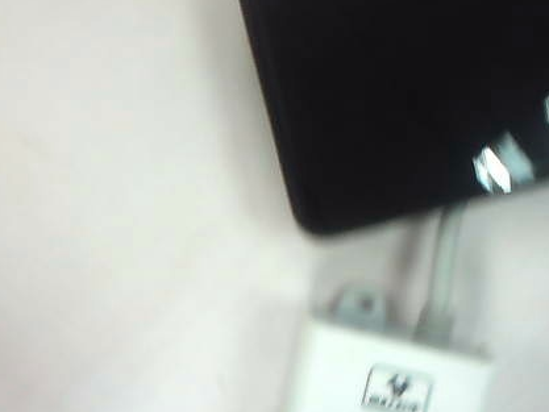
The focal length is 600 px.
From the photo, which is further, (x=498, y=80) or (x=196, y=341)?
(x=196, y=341)

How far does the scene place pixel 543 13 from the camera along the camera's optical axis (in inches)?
6.45

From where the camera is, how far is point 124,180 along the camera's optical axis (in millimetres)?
198

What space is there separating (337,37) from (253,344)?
0.104 meters

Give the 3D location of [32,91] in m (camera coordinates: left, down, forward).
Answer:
(0.075, -0.036, 0.195)

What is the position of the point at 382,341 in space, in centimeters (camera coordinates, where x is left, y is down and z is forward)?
(-3.0, 3.8, 16.5)

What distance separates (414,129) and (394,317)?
0.220 ft

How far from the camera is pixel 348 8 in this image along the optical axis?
163 mm

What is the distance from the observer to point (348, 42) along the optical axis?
0.164m

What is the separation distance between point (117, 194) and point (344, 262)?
0.077 m

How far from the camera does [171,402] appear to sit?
0.207m

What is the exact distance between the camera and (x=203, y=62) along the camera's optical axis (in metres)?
0.191

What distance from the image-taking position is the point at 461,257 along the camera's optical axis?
0.194m

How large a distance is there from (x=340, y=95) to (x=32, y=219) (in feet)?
0.354

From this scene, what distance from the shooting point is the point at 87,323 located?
20.5cm

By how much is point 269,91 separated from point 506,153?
0.233 ft

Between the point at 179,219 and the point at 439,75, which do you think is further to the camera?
the point at 179,219

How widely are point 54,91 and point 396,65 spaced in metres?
0.106

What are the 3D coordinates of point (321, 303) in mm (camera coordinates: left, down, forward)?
(-16, 33, 199)

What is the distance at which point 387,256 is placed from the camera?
19.5cm

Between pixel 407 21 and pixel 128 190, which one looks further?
pixel 128 190
